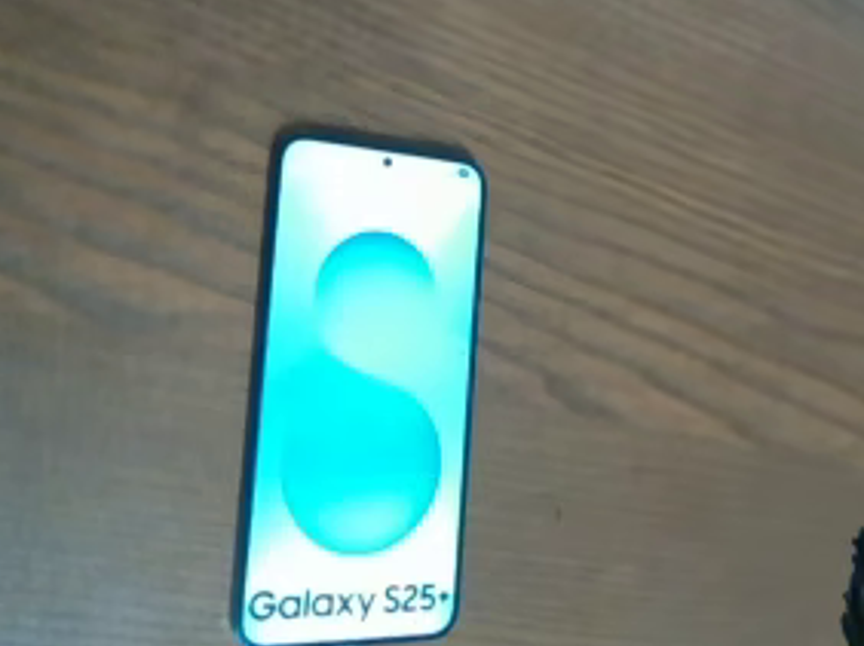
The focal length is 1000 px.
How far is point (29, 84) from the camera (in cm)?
28.4
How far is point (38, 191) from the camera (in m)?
0.283
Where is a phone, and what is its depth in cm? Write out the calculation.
Pixel: (369, 307)
Edges: (342, 645), (380, 138)
Span in pixels = √((380 − 342)² + (645 − 138)²) = 508 px
Real span ≈ 16.0 cm
Depth = focal length × real span ÷ span in pixels = 1000 × 16.0 ÷ 508 = 31.5 cm
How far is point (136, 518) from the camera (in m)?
0.289
